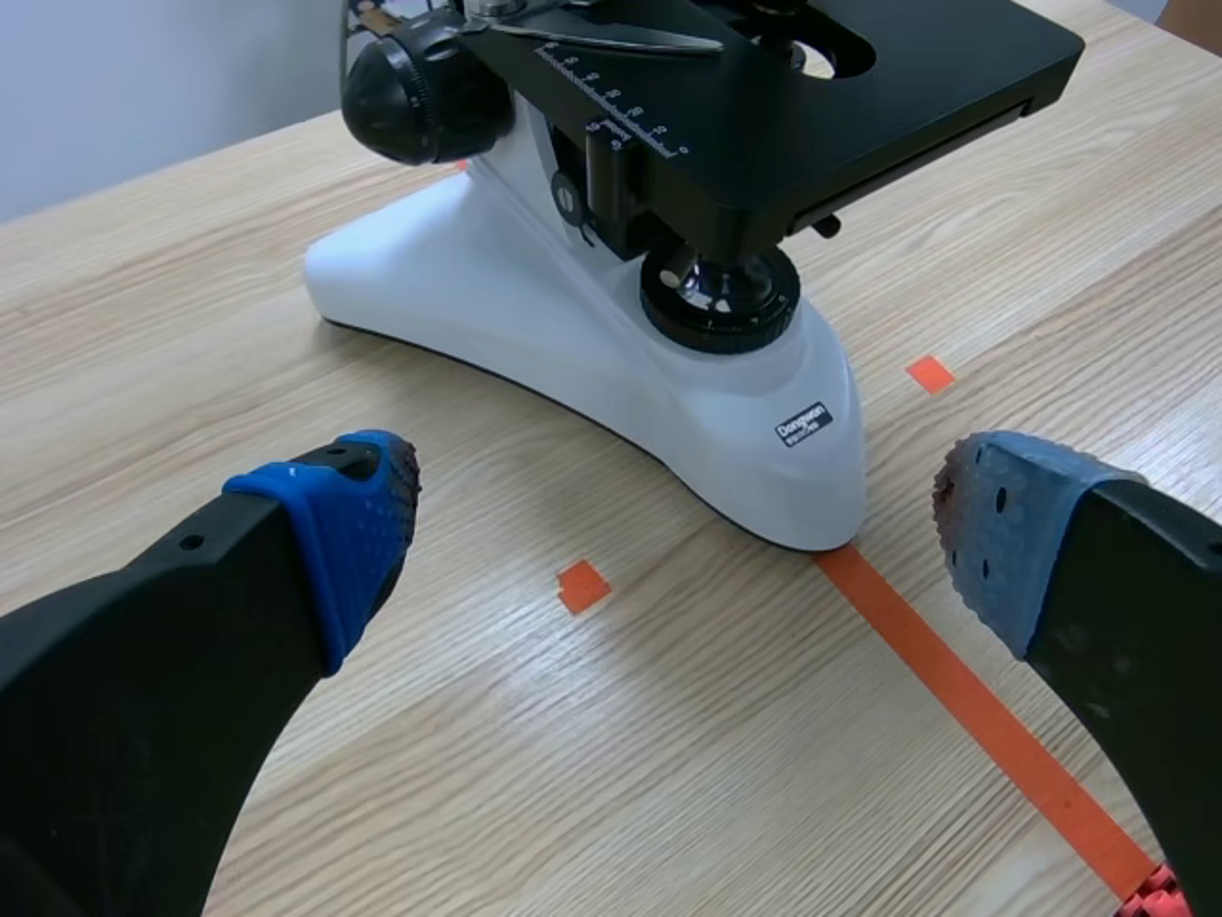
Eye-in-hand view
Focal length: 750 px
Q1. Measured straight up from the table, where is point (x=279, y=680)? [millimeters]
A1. 204mm

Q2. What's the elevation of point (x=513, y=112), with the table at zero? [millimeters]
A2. 122mm

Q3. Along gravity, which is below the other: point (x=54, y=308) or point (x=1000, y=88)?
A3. point (x=54, y=308)

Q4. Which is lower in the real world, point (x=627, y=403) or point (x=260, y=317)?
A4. point (x=260, y=317)

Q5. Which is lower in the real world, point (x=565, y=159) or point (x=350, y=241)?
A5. point (x=350, y=241)

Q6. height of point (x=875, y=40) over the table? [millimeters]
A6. 184mm

